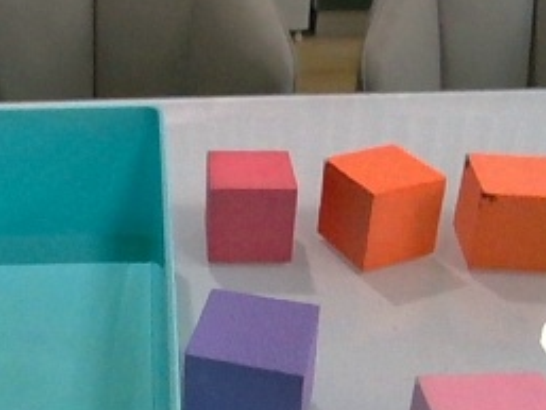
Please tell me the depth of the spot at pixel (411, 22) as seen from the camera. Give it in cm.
103.0 cm.
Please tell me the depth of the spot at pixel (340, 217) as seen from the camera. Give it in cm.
60.8 cm.
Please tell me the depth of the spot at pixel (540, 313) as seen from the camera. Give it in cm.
57.4 cm.
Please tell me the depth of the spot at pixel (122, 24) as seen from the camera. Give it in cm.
104.2 cm.
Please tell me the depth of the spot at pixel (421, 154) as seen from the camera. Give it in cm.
78.3 cm.
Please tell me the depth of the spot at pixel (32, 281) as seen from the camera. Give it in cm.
56.1 cm.
